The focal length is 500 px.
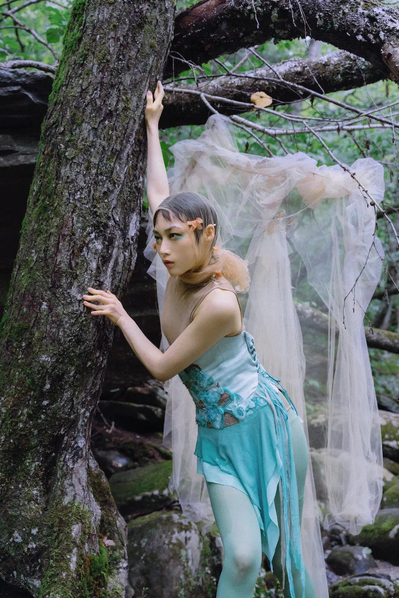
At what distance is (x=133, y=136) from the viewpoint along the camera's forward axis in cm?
242

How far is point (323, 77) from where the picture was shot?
3.44 m

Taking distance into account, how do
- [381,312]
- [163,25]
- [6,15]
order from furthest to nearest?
[381,312] → [6,15] → [163,25]

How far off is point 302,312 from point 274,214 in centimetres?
62

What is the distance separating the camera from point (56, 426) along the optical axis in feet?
7.31

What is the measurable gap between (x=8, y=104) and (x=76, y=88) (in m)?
0.95

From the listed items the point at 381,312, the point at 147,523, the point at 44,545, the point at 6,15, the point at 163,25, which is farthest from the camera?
the point at 381,312

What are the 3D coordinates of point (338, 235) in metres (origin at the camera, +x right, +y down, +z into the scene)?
(0.81, -0.37, 2.90)

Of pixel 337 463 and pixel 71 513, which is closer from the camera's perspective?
pixel 71 513

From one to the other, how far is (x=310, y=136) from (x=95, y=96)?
93.5 inches

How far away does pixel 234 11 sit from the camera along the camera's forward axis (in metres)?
2.80

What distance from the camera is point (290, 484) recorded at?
2294mm

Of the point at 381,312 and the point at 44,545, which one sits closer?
the point at 44,545

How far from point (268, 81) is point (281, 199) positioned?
41.0 inches

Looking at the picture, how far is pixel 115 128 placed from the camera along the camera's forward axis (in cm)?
235

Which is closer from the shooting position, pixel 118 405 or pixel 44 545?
pixel 44 545

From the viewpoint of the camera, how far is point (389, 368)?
7.65 metres

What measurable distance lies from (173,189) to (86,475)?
5.42ft

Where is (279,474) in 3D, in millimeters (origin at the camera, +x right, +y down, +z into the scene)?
(354, 781, 2223)

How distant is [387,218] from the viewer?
2363 mm

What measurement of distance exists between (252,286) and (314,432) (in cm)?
98

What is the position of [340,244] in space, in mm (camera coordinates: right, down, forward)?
(820, -315, 2902)

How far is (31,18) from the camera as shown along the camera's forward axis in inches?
331
